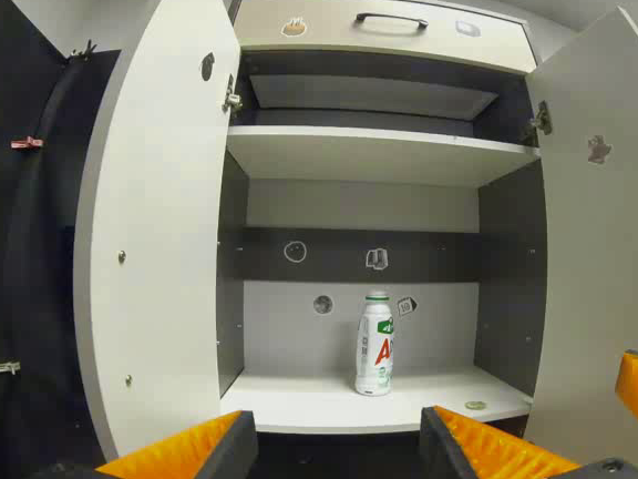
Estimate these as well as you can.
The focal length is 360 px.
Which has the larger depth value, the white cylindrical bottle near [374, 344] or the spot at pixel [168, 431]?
white cylindrical bottle near [374, 344]
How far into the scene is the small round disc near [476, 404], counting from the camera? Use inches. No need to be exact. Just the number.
19
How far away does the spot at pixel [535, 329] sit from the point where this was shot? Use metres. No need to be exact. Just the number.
0.48
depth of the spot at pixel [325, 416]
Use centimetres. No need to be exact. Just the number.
47
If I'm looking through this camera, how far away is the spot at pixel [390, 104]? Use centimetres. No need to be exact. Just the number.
69
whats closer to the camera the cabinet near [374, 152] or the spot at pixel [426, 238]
cabinet near [374, 152]
